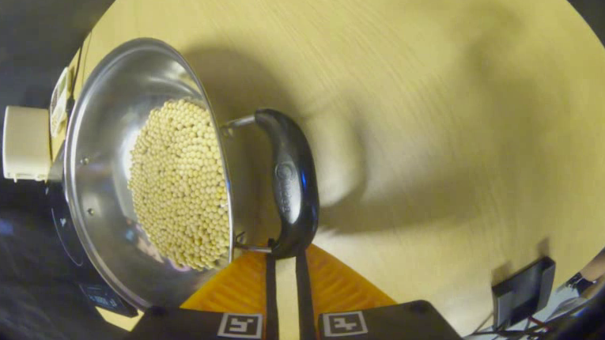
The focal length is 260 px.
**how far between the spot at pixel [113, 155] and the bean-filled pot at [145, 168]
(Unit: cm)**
5.8 cm

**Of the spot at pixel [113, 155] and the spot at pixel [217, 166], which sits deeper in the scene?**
the spot at pixel [113, 155]

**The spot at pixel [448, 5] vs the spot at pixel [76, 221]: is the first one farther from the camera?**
nope

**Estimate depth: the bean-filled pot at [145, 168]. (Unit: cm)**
24.5 cm

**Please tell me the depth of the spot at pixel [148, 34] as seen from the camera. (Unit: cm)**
25.6 cm

